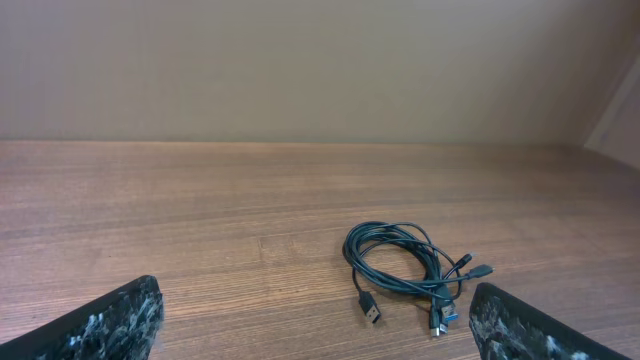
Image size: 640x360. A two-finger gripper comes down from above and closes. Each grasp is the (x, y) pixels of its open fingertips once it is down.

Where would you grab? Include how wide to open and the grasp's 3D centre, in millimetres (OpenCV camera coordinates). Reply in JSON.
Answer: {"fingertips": [[403, 275], [478, 322]], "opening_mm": 82, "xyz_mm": [121, 119, 331]}

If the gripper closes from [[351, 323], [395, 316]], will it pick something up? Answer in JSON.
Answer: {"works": true}

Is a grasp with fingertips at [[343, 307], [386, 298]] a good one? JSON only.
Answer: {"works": false, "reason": "blocked"}

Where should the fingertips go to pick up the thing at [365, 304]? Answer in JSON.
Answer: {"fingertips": [[351, 308], [383, 306]]}

